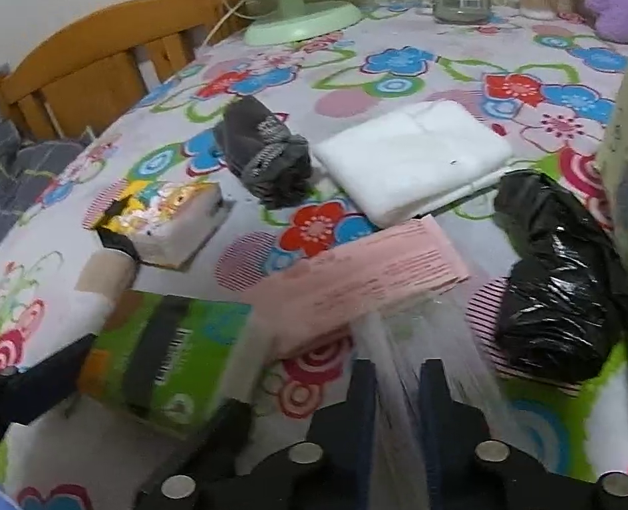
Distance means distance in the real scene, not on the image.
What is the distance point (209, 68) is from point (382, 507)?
1.676 ft

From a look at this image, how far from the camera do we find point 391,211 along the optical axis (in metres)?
0.185

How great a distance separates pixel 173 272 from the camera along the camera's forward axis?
0.700 feet

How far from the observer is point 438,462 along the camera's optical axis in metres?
0.073

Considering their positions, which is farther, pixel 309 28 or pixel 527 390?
pixel 309 28

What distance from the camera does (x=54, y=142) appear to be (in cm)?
86.7

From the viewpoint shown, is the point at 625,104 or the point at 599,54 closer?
the point at 625,104

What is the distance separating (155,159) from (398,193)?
224 mm

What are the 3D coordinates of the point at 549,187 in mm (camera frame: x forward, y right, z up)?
(138, 89, 27)

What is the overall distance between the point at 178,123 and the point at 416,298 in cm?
30.5

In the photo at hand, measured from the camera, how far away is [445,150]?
0.196 m

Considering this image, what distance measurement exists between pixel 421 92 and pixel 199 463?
0.296m

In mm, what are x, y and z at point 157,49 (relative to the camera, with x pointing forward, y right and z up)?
(726, -340, 415)

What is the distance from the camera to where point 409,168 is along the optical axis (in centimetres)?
19.5

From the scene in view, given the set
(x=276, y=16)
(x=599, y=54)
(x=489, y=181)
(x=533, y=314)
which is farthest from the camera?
(x=276, y=16)

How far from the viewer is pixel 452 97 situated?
0.284 metres

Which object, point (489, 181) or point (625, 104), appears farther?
point (489, 181)

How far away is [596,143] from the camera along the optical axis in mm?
212

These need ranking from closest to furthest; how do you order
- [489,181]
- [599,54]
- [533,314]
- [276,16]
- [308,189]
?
[533,314] → [489,181] → [308,189] → [599,54] → [276,16]

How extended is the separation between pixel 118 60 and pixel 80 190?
0.621 metres

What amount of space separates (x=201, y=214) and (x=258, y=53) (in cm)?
35.2

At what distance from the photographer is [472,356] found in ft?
0.444

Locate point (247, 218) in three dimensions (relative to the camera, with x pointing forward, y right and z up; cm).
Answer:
(23.0, -3.8, 2.1)
